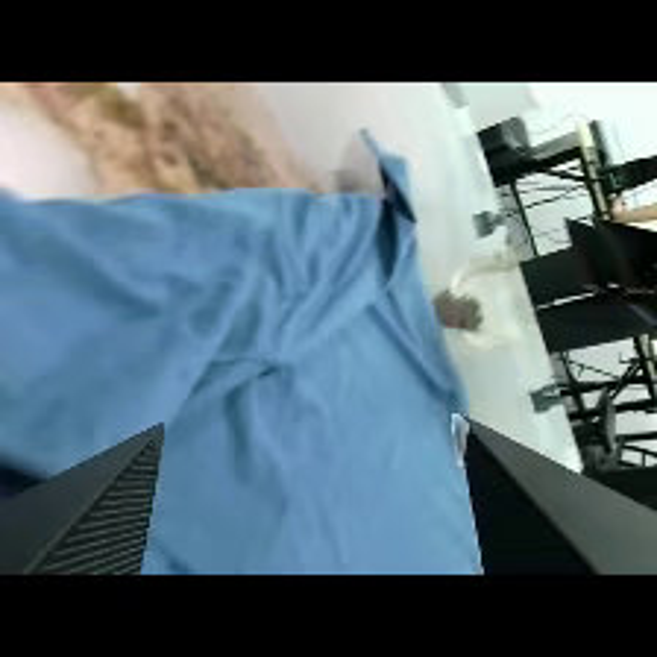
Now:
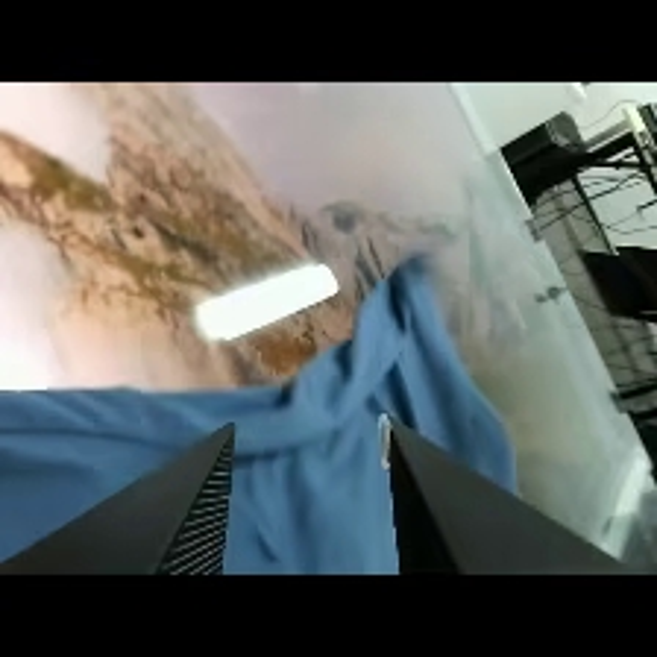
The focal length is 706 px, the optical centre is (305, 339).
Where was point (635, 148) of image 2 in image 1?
[581, 161]
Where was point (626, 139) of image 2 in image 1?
[573, 152]
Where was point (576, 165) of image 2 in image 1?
[521, 170]
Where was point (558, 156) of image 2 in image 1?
[508, 158]
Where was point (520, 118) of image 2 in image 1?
[479, 116]
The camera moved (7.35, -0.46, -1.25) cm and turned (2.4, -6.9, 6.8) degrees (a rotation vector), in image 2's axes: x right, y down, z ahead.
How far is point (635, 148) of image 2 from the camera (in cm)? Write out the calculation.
Same point in image 1: (581, 161)
Lens distortion: small
Corrected for the turn = (581, 161) rotated by (-2.4, 6.9, -6.8) degrees = (658, 145)
Shift in x = 658 - 635 = 23 px
Pixels from centre = 658 - 305 = 353 px
Depth = (focal length × move right - pixels from centre × move ahead) / shift = (706 × 7.35 - 353 × (-1.25)) / 23 = (5189.1 - (-441.25)) / 23 = 5630.35 / 23 = 244.8 cm
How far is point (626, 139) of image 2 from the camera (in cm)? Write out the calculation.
Same point in image 1: (573, 152)
Lens distortion: small
Corrected for the turn = (573, 152) rotated by (-2.4, 6.9, -6.8) degrees = (648, 138)
Shift in x = 648 - 626 = 22 px
Pixels from centre = 648 - 305 = 343 px
Depth = (focal length × move right - pixels from centre × move ahead) / shift = (706 × 7.35 - 343 × (-1.25)) / 22 = (5189.1 - (-428.75)) / 22 = 5617.85 / 22 = 255.4 cm
